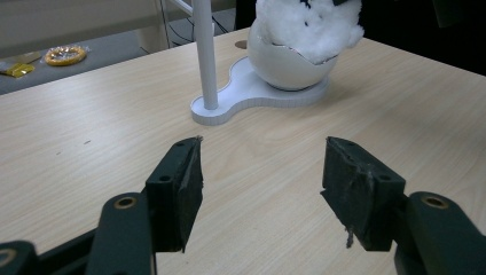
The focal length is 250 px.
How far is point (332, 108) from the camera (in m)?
0.373
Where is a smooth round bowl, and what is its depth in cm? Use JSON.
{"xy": [287, 64], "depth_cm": 32.8}
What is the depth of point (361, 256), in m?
0.212
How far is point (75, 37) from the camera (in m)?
1.326
